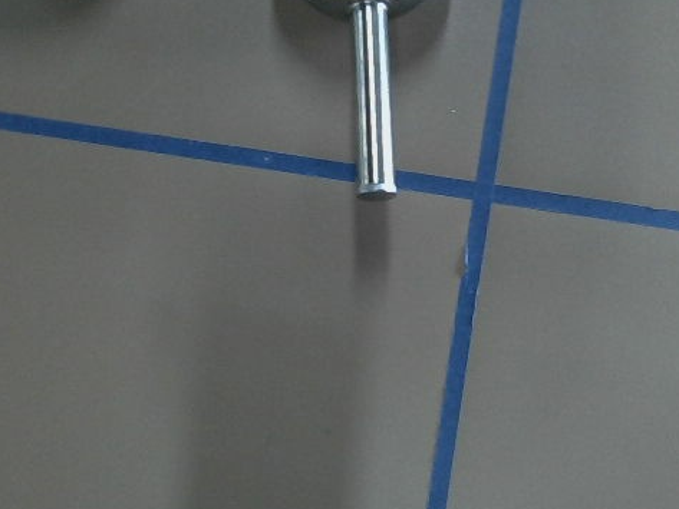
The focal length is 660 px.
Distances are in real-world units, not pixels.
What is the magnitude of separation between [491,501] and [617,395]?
0.084 m

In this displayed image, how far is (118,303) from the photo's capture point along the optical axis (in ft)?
1.206

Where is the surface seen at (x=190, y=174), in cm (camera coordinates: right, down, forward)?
(-8.1, -4.4, 36.4)

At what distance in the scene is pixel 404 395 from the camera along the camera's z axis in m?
0.346

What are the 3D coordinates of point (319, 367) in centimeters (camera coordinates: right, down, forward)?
(-1.0, 6.0, 35.2)

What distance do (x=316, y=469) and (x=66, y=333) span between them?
154 mm

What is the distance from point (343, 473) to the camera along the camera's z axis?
1.144 ft

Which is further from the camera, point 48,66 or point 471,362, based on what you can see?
point 48,66

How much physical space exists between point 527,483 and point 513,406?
0.130ft

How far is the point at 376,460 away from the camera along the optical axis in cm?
34.7

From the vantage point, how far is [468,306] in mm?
343

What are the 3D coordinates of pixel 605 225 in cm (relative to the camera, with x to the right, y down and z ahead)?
(13.7, -1.5, 33.5)

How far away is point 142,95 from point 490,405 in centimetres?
25.0

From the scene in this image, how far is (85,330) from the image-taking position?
1.212 feet

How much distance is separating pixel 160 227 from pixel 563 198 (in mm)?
215

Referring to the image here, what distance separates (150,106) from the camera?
368 millimetres

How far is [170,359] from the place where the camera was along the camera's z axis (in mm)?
363

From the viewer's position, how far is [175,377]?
14.25 inches

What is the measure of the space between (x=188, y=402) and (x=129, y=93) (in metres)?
0.171

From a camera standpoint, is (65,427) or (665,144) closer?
(665,144)
